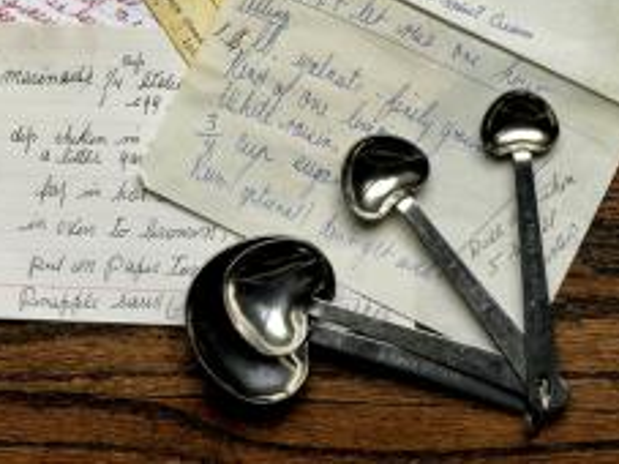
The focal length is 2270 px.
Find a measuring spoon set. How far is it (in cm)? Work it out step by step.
Location: (301, 287)
Endpoints: (192, 342), (541, 247)
Size in the image = √((541 - 192)² + (342 - 247)²) = 362 px
Actual size ≈ 12.8 cm
Depth = focal length × actual size / size in the image = 2270 × 12.8 / 362 = 80.3 cm
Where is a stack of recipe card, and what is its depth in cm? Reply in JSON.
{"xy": [203, 12], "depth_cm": 82.0}
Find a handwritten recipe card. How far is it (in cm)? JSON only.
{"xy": [440, 20], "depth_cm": 81.7}
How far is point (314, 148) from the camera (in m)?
0.818
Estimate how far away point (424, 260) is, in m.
0.814
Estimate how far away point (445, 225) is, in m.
0.816
